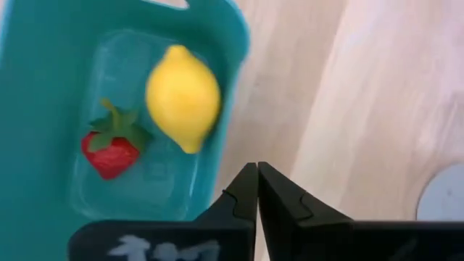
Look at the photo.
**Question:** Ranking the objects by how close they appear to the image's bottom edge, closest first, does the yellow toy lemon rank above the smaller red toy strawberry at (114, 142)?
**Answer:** no

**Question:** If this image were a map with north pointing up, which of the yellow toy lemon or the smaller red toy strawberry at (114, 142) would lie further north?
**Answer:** the yellow toy lemon

